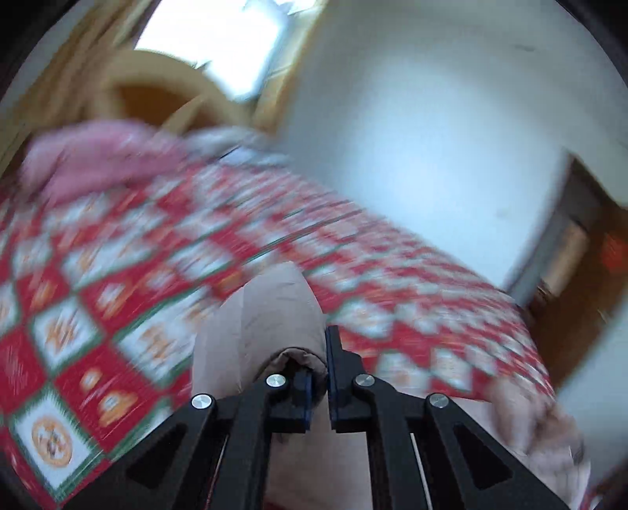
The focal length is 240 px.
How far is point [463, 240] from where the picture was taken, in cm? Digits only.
178.7

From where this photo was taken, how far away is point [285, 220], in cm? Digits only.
66.3

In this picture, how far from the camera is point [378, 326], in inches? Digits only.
15.8

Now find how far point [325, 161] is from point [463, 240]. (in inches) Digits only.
54.1

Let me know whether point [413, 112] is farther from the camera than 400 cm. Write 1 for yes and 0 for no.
0

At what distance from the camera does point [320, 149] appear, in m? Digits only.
1.940

